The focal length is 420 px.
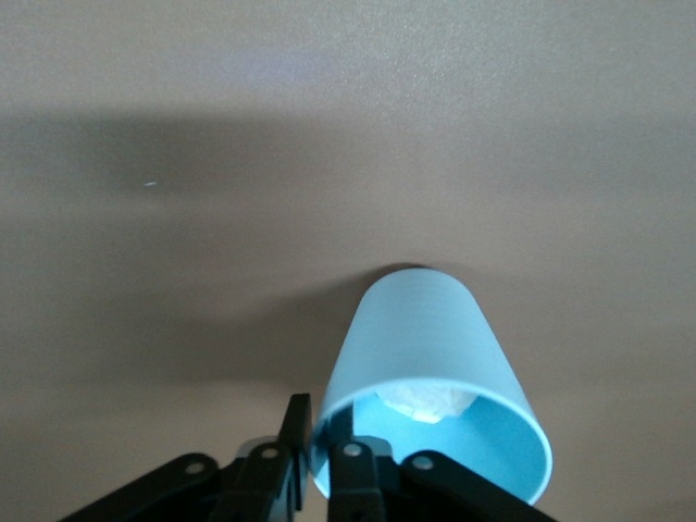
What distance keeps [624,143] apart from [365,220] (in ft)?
0.388

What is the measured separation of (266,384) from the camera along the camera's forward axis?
0.696 feet

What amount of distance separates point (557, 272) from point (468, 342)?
8.9cm

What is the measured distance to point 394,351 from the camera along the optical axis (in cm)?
13.4

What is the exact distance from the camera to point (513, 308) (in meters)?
0.209

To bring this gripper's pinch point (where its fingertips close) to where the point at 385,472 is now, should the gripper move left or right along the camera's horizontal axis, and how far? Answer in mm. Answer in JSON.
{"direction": "right", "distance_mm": 20}

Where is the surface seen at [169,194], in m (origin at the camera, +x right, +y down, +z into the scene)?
(-0.075, -0.028, 0.173)

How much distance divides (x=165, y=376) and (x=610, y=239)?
22.5cm

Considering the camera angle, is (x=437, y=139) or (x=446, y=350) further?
(x=437, y=139)

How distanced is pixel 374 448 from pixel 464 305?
74mm

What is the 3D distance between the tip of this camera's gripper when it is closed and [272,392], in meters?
0.058

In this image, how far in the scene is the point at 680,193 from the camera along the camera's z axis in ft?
0.636

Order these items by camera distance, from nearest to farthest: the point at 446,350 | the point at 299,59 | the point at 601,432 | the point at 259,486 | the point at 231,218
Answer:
the point at 259,486, the point at 446,350, the point at 299,59, the point at 231,218, the point at 601,432

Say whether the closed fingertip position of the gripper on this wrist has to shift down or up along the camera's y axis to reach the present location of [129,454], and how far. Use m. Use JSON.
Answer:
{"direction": "down", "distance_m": 0.042}

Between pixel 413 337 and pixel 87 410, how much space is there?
17.4cm

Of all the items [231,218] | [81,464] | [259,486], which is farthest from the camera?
[81,464]

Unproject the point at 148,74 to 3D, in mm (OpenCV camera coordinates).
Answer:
(-75, -70, 155)

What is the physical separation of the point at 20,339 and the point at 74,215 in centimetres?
6.9

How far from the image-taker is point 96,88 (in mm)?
156

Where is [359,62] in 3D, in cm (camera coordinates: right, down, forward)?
(0.3, -7.7, 16.1)

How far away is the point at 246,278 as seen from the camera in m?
0.190

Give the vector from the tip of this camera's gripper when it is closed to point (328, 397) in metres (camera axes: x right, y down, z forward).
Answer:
(0.004, -0.016, -0.028)

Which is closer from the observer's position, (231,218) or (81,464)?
(231,218)

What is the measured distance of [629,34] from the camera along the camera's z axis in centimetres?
16.6

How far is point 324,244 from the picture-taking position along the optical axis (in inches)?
7.36

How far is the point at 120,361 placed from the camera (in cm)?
19.9
